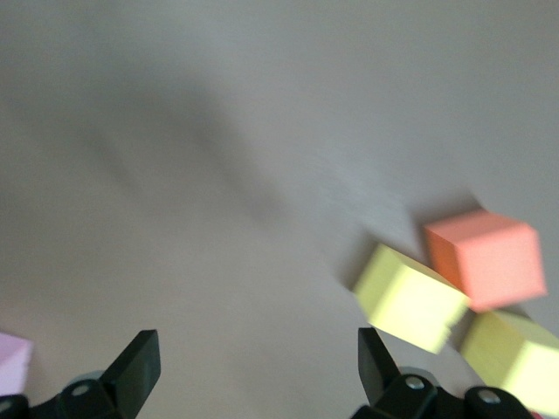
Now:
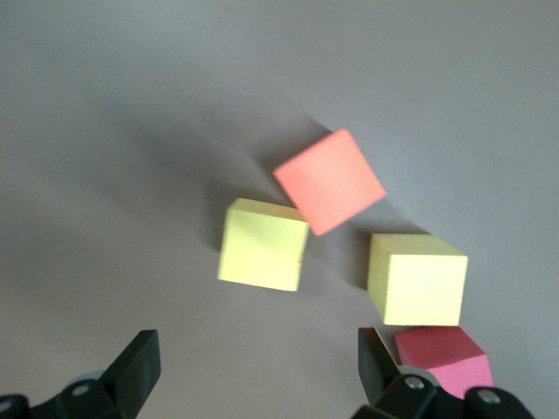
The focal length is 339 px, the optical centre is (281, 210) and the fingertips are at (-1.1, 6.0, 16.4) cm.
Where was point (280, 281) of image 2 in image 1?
[422, 339]
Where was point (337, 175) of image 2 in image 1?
[509, 264]
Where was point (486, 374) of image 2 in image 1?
out of view
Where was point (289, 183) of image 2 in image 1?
[464, 257]
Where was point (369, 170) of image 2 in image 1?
[539, 267]
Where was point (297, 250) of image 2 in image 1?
[448, 317]
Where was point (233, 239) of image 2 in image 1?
[396, 288]
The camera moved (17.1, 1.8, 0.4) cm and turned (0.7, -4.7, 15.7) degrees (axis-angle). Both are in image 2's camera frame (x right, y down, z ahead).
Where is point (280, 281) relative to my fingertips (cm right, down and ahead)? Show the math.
In image 1: (422, 339)
Lens distortion: small
With the camera's turn undone = (422, 339) rotated by (-0.7, 4.7, -15.7) degrees = (488, 300)
Shift in x = 488 − 280 = 208 px
Pixels from centre = 488 − 281 = 207 px
Depth = (focal length × move right − pixels from centre × move ahead) ÷ shift = (339 × 17.1 − 207 × 0.4) ÷ 208 = (5796.9 − 82.8) ÷ 208 = 5714.1 ÷ 208 = 27.5 cm
Right of the camera = (x − centre x) × depth ÷ focal length = (280 − 281) × 27.5 ÷ 339 = -0.1 cm
Down from the camera = (y − centre y) × depth ÷ focal length = (281 − 210) × 27.5 ÷ 339 = 5.8 cm
Offset = (right, down, depth) − fingertips = (-0.1, 5.8, 27.5) − (-1.1, 6.0, 16.4) = (1.0, -0.2, 11.1) cm
Between the fingers? no
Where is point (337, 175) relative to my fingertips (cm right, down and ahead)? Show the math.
In image 1: (509, 264)
Lens distortion: small
With the camera's turn undone = (509, 264) rotated by (-0.7, 4.7, -15.7) degrees = (559, 200)
Shift in x = 559 − 337 = 222 px
Pixels from centre = 559 − 281 = 278 px
Depth = (focal length × move right − pixels from centre × move ahead) ÷ shift = (339 × 17.1 − 278 × 0.4) ÷ 222 = (5796.9 − 111.2) ÷ 222 = 5685.7 ÷ 222 = 25.6 cm
Right of the camera = (x − centre x) × depth ÷ focal length = (337 − 281) × 25.6 ÷ 339 = 4.2 cm
Down from the camera = (y − centre y) × depth ÷ focal length = (175 − 210) × 25.6 ÷ 339 = -2.6 cm
Offset = (right, down, depth) − fingertips = (4.2, -2.6, 25.6) − (-1.1, 6.0, 16.4) = (5.3, -8.6, 9.2) cm
Between the fingers? no
